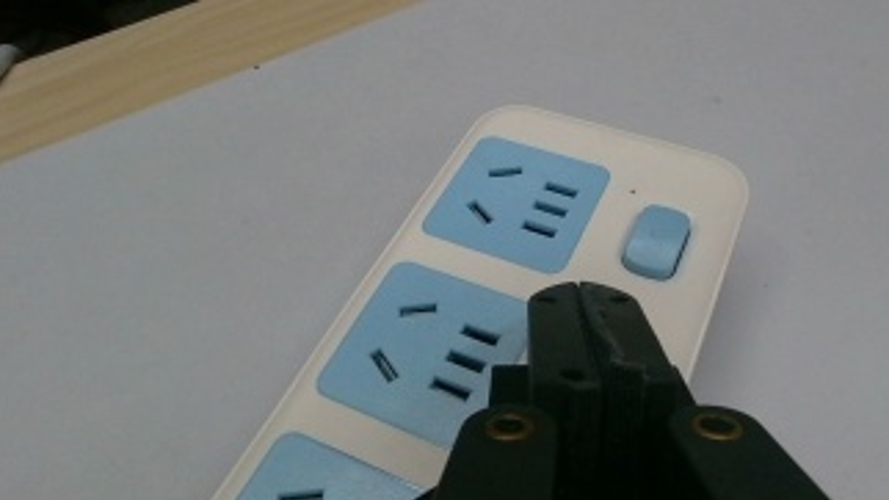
Input: How far from the camera would you say the small blue rocker switch is?
Output: 12.7 centimetres
Input: Verify: width of the small blue rocker switch > 2.2 centimetres? Return a boolean.
Output: false
